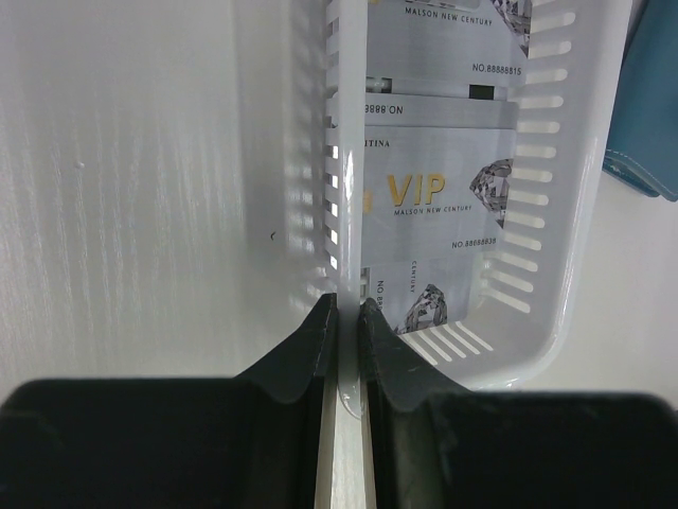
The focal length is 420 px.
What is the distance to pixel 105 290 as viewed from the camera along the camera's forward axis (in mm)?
132

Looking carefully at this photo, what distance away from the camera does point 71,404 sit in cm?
3.3

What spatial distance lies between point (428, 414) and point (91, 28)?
13.2cm

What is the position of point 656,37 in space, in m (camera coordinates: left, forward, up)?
(-0.150, 0.197, 0.104)

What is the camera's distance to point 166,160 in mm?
130

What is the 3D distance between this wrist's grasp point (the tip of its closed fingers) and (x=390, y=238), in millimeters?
35

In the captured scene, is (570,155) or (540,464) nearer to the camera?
(540,464)

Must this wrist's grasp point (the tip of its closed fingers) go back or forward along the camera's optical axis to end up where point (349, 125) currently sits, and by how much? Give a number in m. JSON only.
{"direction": "back", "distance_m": 0.021}

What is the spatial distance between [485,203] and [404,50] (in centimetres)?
7.5

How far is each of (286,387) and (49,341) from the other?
0.100 metres

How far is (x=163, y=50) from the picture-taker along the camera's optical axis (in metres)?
0.122

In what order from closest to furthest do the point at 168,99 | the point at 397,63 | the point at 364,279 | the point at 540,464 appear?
the point at 540,464, the point at 168,99, the point at 397,63, the point at 364,279

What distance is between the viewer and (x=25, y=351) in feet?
0.414

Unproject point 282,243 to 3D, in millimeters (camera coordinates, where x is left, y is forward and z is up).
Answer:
(23, 154, 4)

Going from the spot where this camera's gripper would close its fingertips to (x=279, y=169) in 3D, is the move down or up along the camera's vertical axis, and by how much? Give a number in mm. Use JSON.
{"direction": "up", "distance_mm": 49}

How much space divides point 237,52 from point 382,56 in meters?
0.049

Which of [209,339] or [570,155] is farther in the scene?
[570,155]

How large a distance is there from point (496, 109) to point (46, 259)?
172 millimetres

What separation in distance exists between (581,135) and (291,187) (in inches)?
4.97

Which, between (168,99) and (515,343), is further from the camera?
(515,343)

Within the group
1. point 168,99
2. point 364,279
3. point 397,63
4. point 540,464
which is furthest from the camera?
point 364,279

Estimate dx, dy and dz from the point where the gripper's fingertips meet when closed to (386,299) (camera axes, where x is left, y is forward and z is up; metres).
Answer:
(-0.017, 0.026, 0.000)

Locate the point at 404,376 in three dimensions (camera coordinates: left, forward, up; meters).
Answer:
(-0.011, 0.079, -0.023)

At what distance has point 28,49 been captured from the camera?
108 mm

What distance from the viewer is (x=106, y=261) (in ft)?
0.426

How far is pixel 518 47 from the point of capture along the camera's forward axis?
17.0 centimetres

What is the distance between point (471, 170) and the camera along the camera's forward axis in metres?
0.174
